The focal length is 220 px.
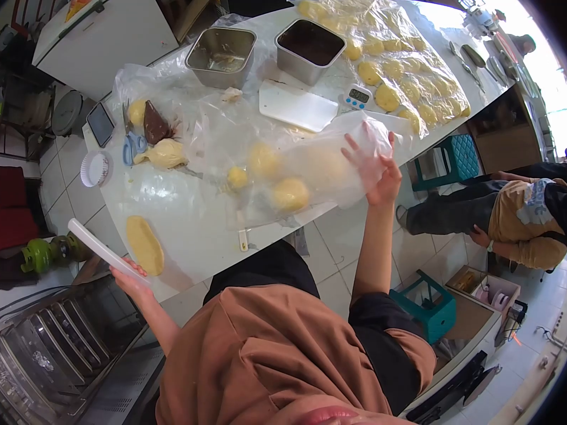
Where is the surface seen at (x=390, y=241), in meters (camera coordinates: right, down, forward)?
(0.207, 0.054, 0.384)

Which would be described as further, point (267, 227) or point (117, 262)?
point (267, 227)

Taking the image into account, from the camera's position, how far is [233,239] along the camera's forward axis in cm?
48.6

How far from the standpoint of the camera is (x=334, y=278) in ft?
4.579

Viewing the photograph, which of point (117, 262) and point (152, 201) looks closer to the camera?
point (117, 262)

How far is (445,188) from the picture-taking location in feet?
4.552

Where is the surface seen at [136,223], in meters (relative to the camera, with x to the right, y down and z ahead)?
(-0.364, 0.027, 0.458)

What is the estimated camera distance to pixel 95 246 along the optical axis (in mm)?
322

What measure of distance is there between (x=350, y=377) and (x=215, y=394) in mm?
124

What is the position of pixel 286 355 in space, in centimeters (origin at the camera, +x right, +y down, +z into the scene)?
(0.6, 12.8, 16.7)

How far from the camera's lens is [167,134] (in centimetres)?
44.0

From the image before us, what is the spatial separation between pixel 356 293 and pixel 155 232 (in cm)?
48.4

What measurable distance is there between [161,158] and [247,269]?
0.334 meters

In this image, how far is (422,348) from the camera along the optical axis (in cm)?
17.1

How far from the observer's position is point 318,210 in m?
0.504

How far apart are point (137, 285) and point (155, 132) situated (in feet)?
1.132

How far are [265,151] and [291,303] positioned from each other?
0.295 metres

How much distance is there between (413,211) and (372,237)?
126.1 centimetres

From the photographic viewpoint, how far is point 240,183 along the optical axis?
0.460 meters

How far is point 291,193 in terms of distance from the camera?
17.21 inches
